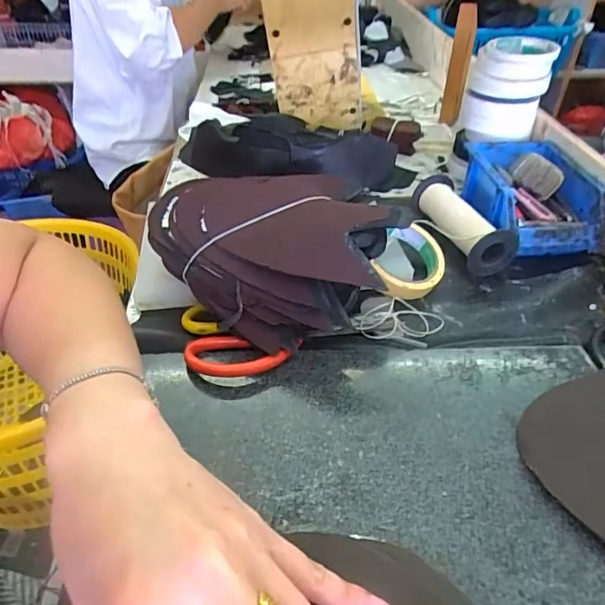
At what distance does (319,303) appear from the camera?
397 mm

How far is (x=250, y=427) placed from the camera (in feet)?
1.21

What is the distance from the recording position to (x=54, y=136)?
1.96 metres

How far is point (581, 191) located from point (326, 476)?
1.601 ft

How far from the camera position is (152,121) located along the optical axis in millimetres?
1171

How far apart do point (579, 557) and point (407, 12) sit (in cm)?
181.3

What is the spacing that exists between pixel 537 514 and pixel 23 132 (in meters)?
2.12

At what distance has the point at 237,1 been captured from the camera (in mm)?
1155

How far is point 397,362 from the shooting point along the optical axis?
0.42 meters

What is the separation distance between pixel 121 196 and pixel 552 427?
2.527 feet

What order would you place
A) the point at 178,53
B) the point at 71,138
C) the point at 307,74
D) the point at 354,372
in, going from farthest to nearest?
the point at 71,138 > the point at 178,53 > the point at 307,74 > the point at 354,372

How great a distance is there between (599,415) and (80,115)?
127.6 centimetres

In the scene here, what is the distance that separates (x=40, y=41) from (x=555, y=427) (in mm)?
2105

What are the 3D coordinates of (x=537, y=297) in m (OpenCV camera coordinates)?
(0.251, -0.006, 0.517)

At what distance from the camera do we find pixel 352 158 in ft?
2.31

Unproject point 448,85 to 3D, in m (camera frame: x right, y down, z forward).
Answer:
(0.288, -0.427, 0.952)

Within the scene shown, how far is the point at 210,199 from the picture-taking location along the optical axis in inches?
19.29

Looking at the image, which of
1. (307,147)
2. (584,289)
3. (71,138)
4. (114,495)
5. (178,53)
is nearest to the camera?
(114,495)

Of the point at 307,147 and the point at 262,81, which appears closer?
the point at 307,147

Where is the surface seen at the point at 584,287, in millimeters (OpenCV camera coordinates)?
(312, -16, 535)

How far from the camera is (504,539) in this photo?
30.5 cm

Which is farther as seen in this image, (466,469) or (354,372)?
(354,372)
